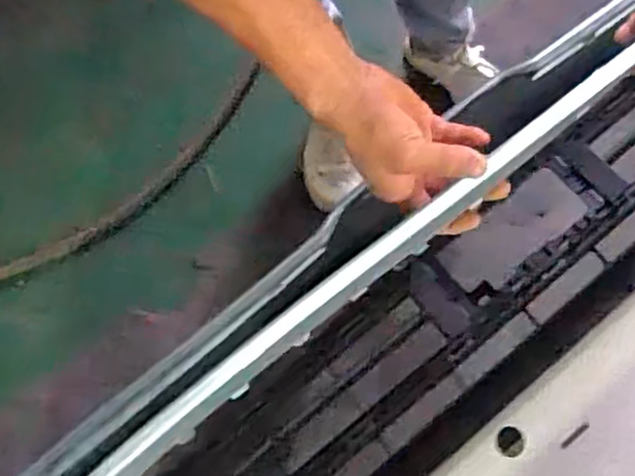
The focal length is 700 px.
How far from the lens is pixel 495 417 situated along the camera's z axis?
1.979ft

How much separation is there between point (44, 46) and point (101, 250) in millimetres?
442

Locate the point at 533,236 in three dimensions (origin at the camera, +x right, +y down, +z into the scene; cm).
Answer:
(40.0, -0.2, 124.5)

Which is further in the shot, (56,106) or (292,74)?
(56,106)

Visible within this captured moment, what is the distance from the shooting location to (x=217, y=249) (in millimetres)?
1297

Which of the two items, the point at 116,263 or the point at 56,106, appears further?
the point at 56,106

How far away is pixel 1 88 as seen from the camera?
1.472 m

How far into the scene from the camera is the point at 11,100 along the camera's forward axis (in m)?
1.472

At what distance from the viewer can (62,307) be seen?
1339 mm

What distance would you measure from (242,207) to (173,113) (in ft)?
1.116

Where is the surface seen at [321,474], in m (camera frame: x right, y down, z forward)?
(0.009, 0.215, 0.676)

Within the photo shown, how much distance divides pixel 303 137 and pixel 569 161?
2.233 feet

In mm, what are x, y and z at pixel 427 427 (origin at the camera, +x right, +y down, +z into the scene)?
(105, 172, 651)

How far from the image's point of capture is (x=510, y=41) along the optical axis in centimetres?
136.9

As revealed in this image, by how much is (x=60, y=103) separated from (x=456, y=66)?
0.796m

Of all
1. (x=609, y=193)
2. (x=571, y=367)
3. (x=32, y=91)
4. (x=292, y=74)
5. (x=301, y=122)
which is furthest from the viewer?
(x=32, y=91)

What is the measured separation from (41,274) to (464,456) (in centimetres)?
98.3

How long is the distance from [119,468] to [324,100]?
31.9 cm

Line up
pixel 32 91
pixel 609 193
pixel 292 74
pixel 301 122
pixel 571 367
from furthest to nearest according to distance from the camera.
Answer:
pixel 32 91
pixel 301 122
pixel 609 193
pixel 571 367
pixel 292 74

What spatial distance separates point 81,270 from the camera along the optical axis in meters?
1.353

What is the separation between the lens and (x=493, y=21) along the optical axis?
1.391 metres

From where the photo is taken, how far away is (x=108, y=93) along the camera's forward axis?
150.0cm
